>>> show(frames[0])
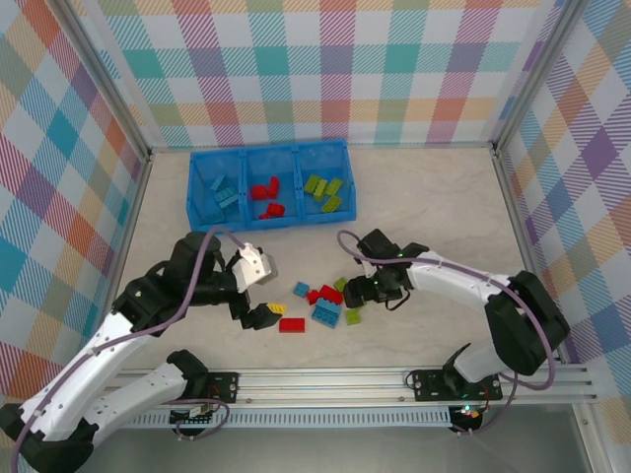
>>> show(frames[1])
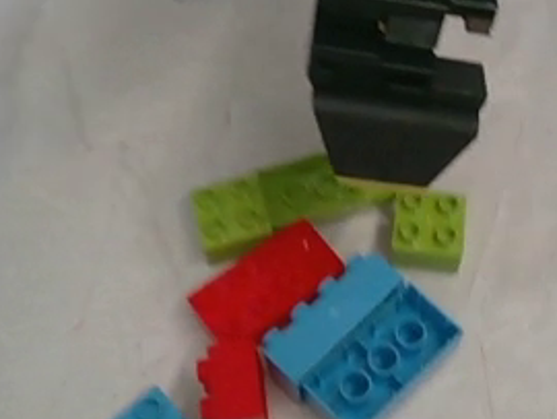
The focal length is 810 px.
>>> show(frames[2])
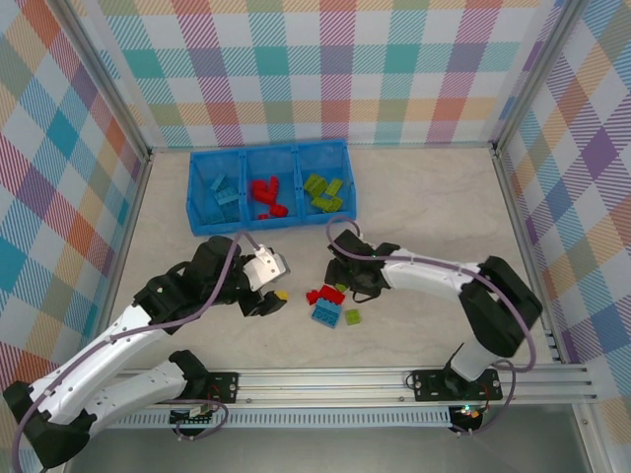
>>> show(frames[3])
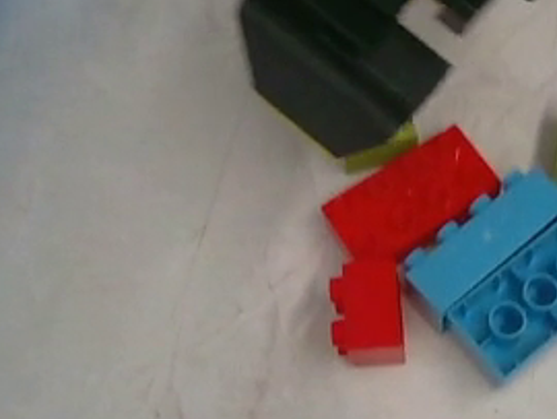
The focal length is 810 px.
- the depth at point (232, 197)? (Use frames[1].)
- about 37.6 cm
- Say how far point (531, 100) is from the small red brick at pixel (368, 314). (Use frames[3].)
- about 12.3 cm
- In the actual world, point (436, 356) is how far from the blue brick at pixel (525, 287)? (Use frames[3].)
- about 4.3 cm
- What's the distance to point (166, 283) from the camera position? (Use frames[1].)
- about 37.6 cm
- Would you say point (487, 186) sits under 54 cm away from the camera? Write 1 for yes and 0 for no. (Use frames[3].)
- 1
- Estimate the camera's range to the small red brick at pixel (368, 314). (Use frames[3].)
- about 28.0 cm
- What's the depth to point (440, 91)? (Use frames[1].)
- about 27.9 cm
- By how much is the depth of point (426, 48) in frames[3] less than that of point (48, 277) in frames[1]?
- 15.5 cm
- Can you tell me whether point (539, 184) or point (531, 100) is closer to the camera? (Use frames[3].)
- point (539, 184)
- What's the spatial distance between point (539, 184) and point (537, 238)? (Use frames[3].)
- about 1.9 cm
